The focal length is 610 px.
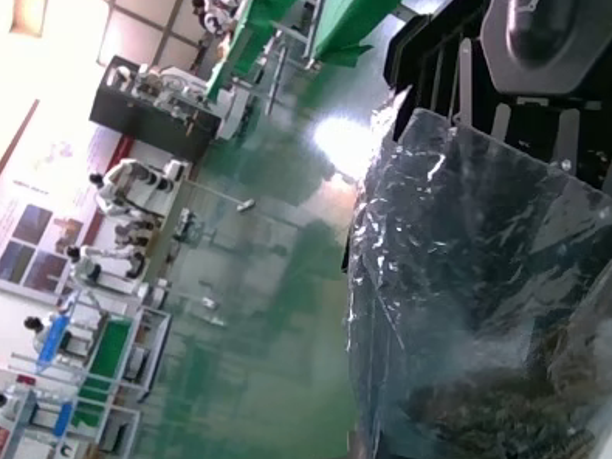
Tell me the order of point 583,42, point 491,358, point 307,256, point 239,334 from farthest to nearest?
point 239,334
point 307,256
point 583,42
point 491,358

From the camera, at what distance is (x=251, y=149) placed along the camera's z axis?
640.5 centimetres

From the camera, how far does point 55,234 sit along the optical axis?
25.152ft

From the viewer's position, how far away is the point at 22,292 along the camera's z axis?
291.04 inches

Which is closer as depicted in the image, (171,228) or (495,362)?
(495,362)

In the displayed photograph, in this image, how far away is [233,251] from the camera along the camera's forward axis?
5.54 m

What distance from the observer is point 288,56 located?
20.624 feet

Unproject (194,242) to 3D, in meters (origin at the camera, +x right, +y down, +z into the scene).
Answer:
(-1.322, 0.158, 7.367)

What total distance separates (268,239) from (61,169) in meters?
4.37

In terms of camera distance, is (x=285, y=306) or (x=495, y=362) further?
(x=285, y=306)

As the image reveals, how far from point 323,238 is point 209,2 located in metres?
3.69

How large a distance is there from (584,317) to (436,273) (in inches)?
1.79

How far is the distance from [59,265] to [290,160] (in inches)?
159.31

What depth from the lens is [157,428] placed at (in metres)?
5.75

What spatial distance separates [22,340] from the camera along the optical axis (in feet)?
23.77

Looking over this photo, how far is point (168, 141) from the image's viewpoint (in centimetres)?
801.7

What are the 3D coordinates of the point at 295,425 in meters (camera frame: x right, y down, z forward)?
(-0.051, 0.971, 3.021)

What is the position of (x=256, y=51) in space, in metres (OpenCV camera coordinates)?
(-0.469, -1.700, 5.866)

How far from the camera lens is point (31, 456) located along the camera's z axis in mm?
6343

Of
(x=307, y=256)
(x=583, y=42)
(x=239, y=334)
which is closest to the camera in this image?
(x=583, y=42)

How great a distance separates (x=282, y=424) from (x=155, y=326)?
405.4cm

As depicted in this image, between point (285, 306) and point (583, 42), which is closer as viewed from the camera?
point (583, 42)

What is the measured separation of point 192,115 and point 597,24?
7264 mm
